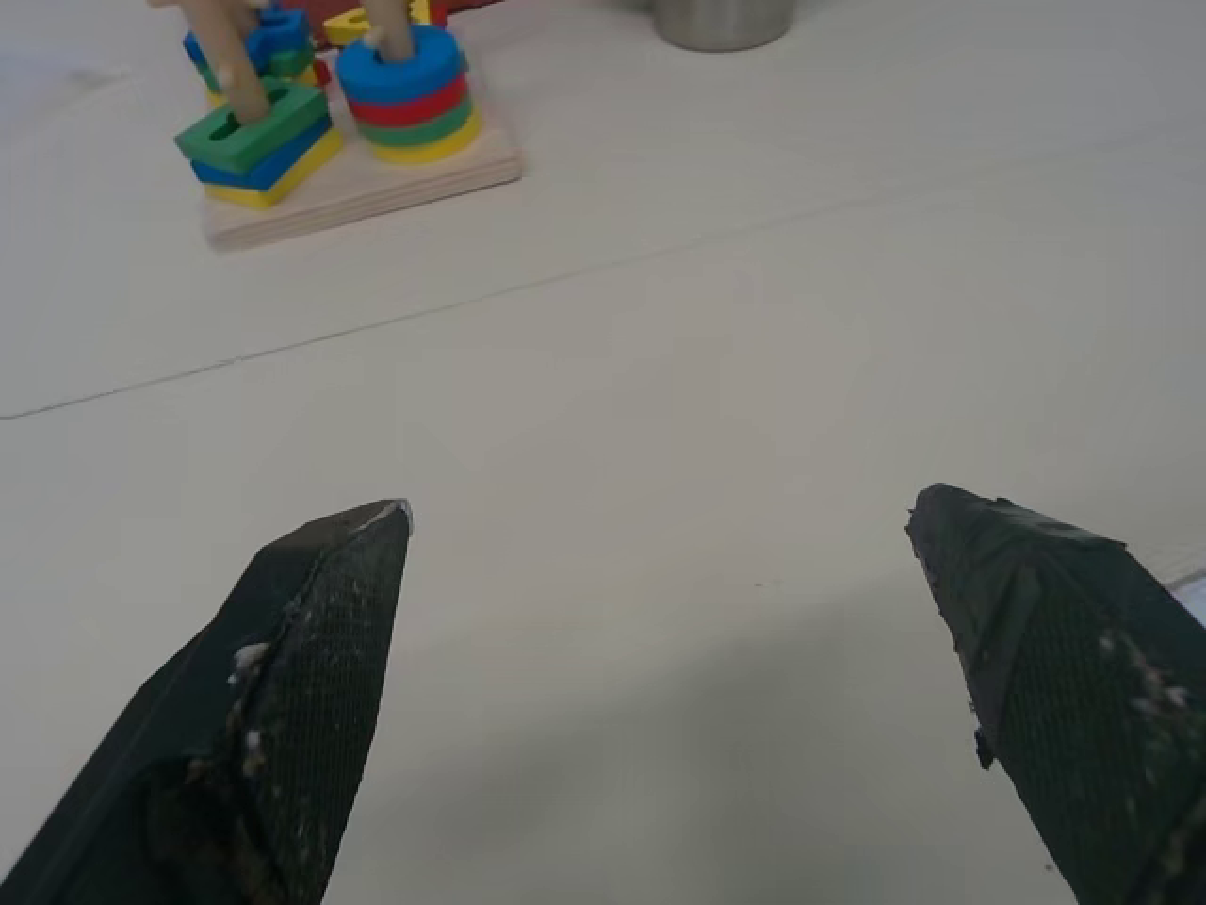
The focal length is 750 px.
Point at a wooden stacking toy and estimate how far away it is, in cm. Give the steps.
Position in the image: (404, 83)
Endpoints: (345, 97), (463, 62)
Apparent size = √((463 − 345)² + (97 − 62)²) = 123 px
True size ≈ 4.7 cm
Distance from the camera = focal length × true size / apparent size = 750 × 4.7 / 123 = 28.7 cm
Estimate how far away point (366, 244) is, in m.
0.29
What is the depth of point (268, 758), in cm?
6.1
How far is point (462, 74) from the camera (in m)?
0.29
